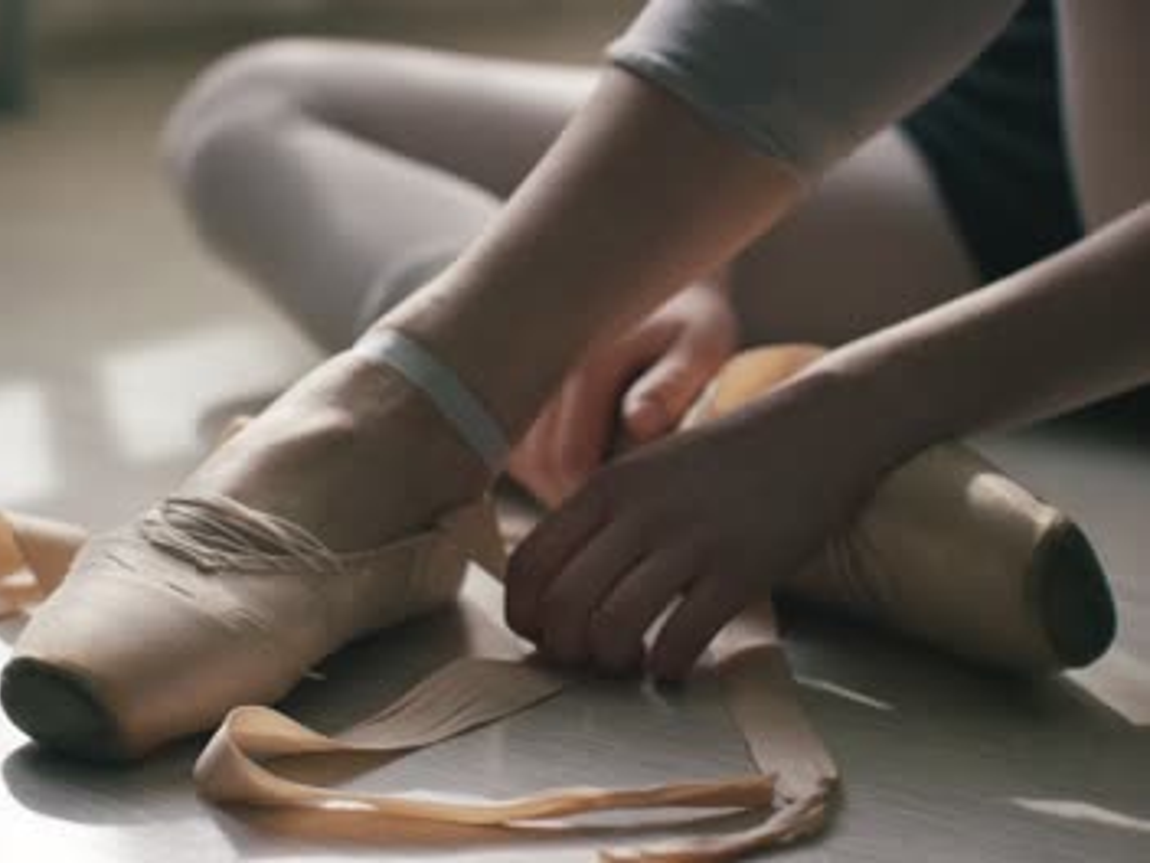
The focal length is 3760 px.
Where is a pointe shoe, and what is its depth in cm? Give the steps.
Pixel: (210, 622)
Endpoints: (1, 688), (491, 531)
Size in pixels = sqrt((491 - 1)^2 + (688 - 531)^2) = 515 px
True size: about 20.0 cm
Distance = focal length * true size / size in pixels = 3760 * 20.0 / 515 = 146.0 cm
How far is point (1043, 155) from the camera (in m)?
1.999
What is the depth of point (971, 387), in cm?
155.1
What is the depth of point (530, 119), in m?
2.033
